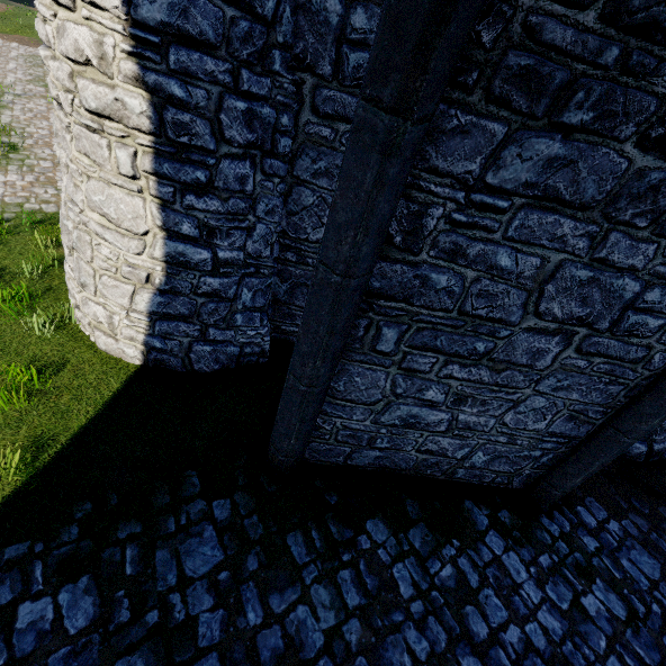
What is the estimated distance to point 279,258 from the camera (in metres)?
5.68

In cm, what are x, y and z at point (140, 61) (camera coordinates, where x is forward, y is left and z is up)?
(357, 195, 274)

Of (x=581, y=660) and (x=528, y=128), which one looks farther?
(x=581, y=660)

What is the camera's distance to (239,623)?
3.57 m

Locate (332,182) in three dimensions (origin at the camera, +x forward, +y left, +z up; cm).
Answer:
(495, 1, 209)

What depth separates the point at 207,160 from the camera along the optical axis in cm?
417

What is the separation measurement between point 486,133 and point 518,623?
5.21 meters

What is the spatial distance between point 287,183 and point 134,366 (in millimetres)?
3573

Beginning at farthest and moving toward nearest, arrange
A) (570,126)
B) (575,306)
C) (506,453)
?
(506,453)
(575,306)
(570,126)

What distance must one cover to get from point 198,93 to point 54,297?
14.9 ft

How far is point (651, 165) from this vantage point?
2540 millimetres

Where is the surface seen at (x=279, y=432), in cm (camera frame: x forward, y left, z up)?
(436, 64, -120)

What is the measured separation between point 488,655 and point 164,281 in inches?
231

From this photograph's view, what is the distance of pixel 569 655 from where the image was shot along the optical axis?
418 cm

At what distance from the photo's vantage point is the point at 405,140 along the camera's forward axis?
2.24m

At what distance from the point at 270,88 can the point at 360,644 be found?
612 cm

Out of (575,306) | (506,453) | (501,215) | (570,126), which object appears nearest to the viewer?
(570,126)

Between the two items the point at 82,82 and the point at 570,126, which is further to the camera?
the point at 82,82

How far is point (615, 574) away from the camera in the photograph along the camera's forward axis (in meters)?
5.07

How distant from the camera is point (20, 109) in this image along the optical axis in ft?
40.4

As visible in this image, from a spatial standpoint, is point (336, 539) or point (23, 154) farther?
point (23, 154)

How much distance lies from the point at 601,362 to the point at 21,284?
8.11m

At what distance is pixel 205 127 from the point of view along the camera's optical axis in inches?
157
